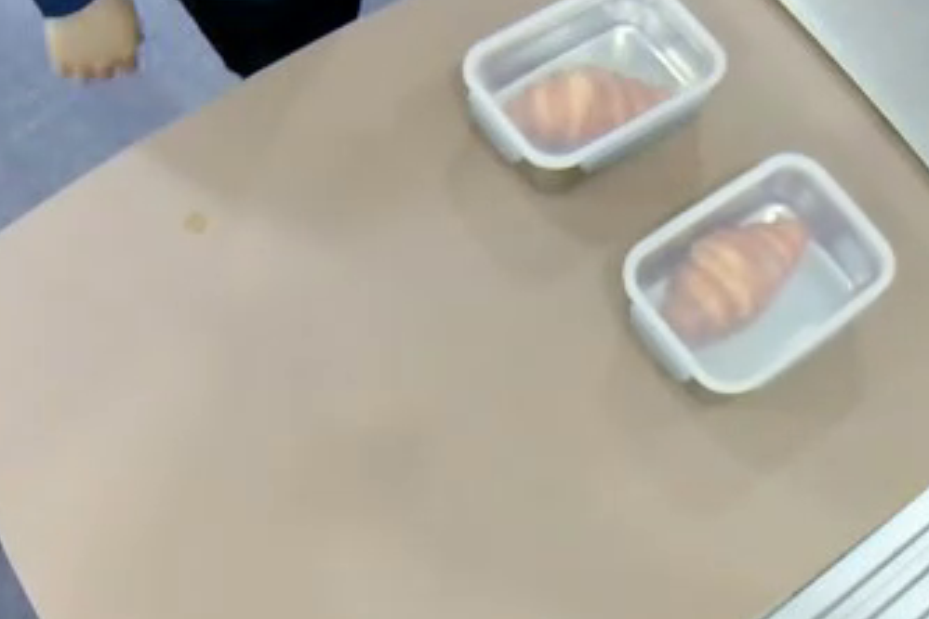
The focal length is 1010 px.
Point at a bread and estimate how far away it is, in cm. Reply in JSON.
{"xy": [732, 274], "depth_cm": 73.5}
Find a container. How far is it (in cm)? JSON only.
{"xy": [843, 269], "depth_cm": 78.0}
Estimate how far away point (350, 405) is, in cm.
73.0
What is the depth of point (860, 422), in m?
0.76
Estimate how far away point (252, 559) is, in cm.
69.8
